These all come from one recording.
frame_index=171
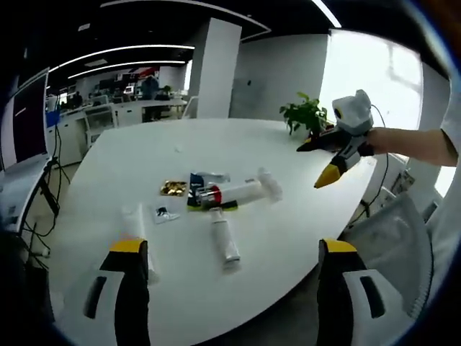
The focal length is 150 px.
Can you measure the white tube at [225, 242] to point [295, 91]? 2892 millimetres
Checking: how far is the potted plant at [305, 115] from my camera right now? 899 millimetres
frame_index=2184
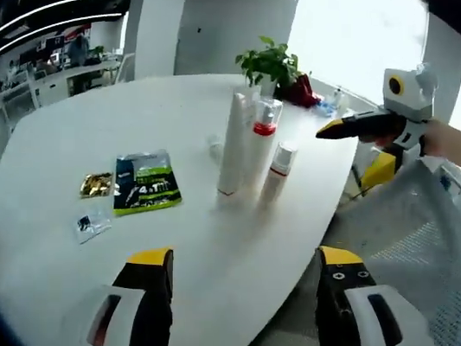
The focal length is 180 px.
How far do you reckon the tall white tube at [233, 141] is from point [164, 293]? 184 millimetres
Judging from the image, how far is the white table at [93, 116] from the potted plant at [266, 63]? 844 millimetres
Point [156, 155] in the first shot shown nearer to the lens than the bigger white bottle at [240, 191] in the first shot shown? no
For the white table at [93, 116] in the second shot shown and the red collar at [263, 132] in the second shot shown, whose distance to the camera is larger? the white table
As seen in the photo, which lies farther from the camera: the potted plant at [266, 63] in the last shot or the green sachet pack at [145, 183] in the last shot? the potted plant
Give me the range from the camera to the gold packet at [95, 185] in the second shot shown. 275 millimetres
